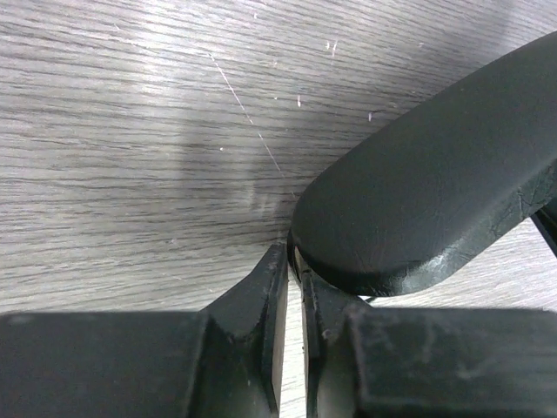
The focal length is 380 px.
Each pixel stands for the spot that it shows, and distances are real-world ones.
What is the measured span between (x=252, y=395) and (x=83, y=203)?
0.266 feet

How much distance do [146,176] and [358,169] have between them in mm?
66

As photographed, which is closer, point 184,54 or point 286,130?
point 184,54

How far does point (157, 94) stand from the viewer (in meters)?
0.11

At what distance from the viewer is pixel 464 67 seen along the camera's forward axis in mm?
168

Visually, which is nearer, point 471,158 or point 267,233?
point 471,158

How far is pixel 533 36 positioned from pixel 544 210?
9.1 centimetres

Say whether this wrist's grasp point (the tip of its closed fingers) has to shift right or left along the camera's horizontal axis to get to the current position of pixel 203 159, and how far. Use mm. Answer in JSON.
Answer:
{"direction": "left", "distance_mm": 31}

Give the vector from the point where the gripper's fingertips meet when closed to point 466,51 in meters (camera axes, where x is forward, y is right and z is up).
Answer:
(0.016, 0.080, 0.090)

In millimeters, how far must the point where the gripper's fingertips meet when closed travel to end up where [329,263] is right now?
50

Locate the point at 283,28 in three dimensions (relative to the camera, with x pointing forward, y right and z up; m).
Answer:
(0.124, 0.002, 0.060)

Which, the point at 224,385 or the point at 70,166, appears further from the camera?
the point at 70,166

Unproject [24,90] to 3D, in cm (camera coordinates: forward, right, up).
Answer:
(9.9, -6.5, 3.1)

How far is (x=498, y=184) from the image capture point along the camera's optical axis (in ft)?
0.31

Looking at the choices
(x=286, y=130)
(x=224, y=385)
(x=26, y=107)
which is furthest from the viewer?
(x=286, y=130)

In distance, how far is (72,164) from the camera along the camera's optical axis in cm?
11.1

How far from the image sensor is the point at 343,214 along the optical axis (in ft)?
0.35

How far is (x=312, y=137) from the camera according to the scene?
14.4 centimetres

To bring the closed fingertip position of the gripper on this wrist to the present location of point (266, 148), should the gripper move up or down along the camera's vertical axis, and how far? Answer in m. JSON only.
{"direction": "up", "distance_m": 0.041}

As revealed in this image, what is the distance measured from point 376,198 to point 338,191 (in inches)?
0.49

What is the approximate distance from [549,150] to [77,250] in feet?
0.46

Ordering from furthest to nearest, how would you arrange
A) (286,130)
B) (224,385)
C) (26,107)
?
(286,130)
(26,107)
(224,385)

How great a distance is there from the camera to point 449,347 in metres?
0.03

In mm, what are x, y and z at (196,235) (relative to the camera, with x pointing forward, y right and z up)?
(136, -29, -10)

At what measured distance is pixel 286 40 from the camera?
12.6cm

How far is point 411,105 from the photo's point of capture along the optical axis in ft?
0.53
